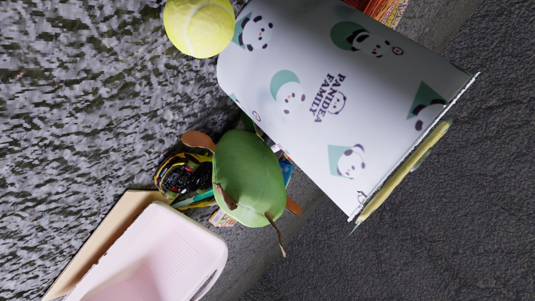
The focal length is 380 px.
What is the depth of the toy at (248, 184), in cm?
56.9
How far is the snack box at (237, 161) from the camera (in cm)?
74.0
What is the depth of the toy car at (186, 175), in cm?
60.5
